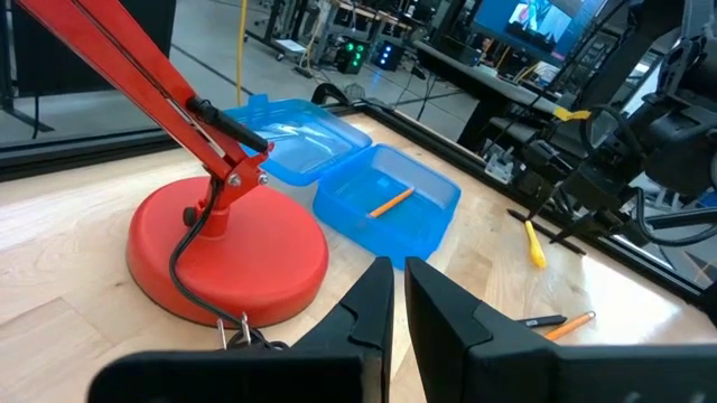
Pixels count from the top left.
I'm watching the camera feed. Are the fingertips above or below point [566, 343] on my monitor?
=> Above
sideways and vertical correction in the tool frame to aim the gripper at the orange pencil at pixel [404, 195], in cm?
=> Right by 5 centimetres; down by 10 centimetres
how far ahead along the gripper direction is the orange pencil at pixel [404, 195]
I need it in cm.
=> About 37 centimetres
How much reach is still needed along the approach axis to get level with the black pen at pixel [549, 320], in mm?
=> About 224 millimetres
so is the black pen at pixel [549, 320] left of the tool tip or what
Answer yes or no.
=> No
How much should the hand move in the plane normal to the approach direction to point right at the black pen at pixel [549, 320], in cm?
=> Right by 19 centimetres; down by 19 centimetres
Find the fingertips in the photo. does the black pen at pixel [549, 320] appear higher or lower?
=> Lower
